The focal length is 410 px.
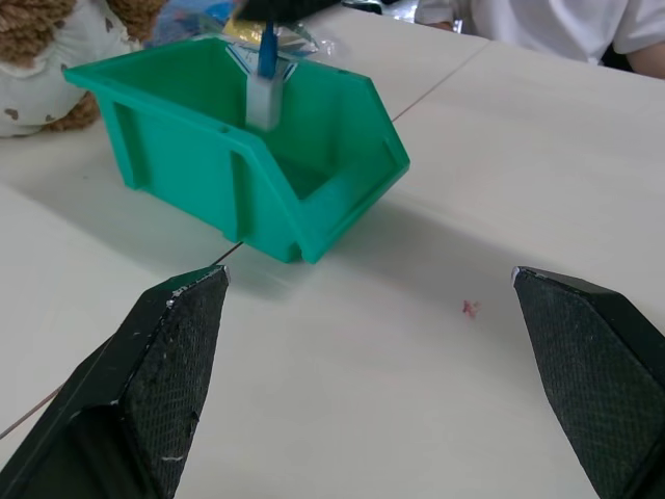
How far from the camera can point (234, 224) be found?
0.765ft

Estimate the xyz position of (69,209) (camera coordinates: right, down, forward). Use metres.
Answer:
(-0.172, -0.027, 0.265)

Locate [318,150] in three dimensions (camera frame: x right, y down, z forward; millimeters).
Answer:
(-10, -71, 291)

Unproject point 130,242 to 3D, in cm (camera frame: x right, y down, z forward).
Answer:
(-12.2, -0.5, 24.7)

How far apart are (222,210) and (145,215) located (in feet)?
0.21

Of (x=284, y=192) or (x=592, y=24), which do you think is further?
(x=592, y=24)

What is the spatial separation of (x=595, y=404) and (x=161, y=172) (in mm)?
250

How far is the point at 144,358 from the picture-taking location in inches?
2.42

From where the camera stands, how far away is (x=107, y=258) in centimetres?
23.6

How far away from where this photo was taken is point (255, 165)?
0.624 feet

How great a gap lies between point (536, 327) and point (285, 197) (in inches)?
5.16

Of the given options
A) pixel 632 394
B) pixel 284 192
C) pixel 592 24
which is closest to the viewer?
pixel 632 394

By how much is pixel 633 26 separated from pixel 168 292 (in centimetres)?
99.6

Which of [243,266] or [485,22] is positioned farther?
[485,22]

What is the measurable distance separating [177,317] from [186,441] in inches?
0.90

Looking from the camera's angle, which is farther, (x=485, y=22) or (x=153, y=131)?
(x=485, y=22)

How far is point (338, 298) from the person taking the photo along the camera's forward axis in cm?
22.4

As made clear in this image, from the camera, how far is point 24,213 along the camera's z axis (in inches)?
10.12

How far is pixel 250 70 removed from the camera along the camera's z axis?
0.29 metres

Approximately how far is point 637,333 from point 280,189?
0.15 m

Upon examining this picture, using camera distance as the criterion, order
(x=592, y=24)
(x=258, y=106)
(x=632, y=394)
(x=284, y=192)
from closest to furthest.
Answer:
(x=632, y=394) < (x=284, y=192) < (x=258, y=106) < (x=592, y=24)

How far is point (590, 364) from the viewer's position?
7.2cm

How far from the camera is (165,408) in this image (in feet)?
0.22
